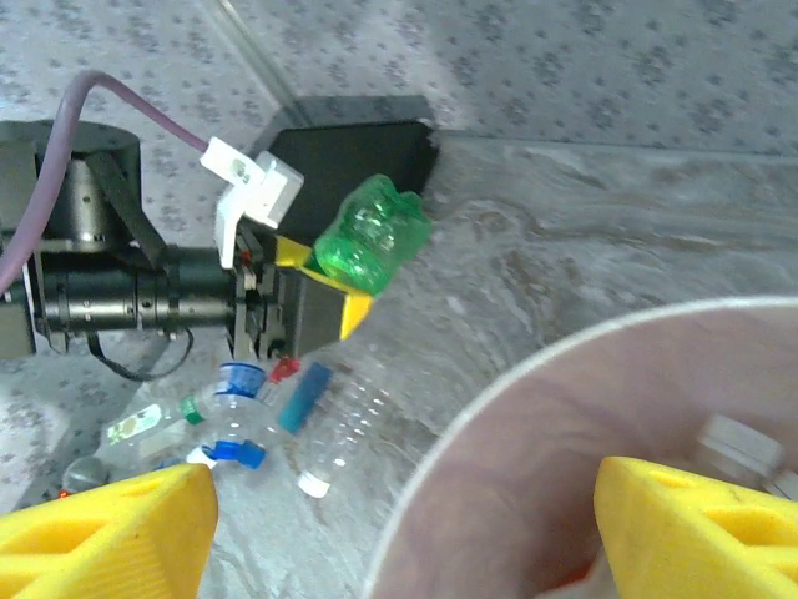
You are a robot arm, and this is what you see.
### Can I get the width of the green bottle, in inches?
~2.3 inches.

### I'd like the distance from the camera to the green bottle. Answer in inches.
~13.1 inches.

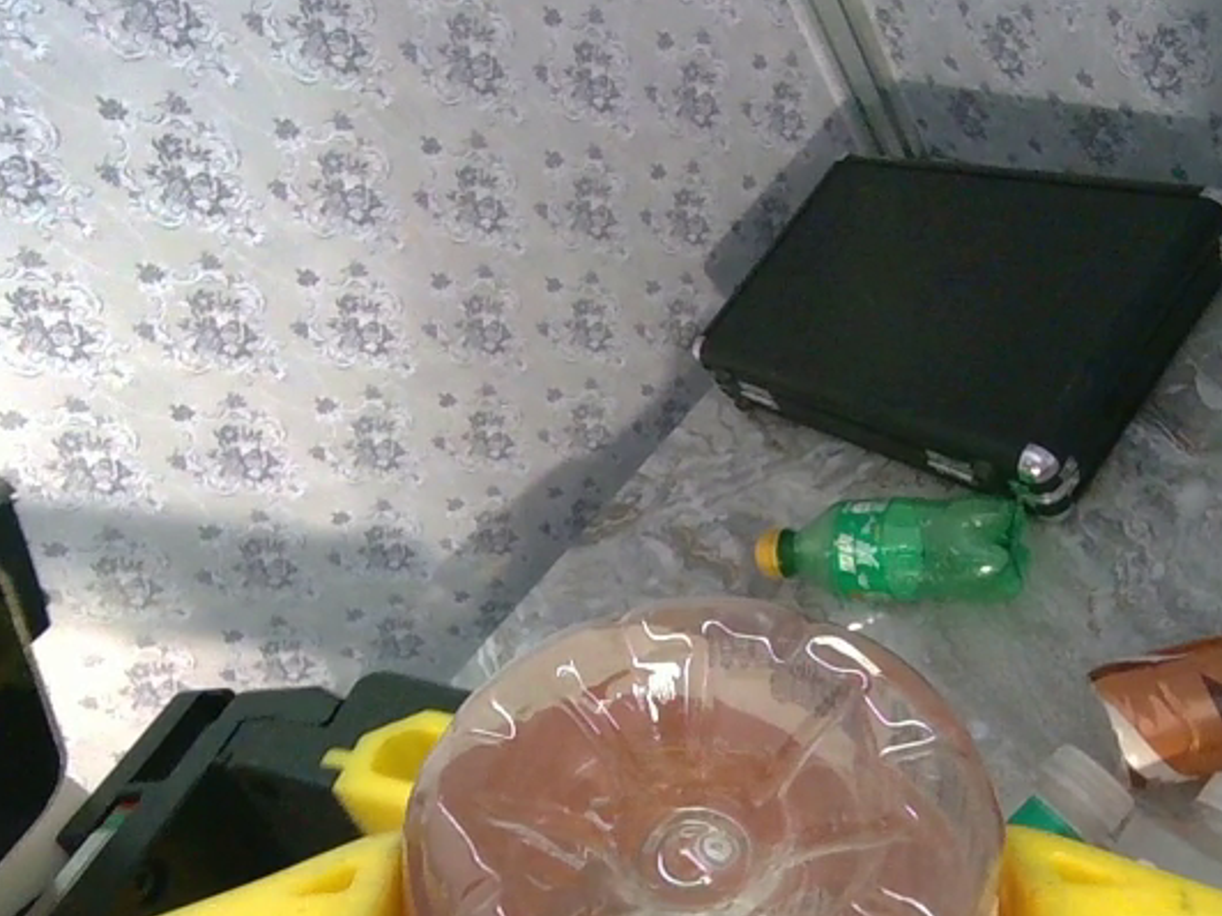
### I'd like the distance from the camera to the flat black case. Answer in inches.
~21.6 inches.

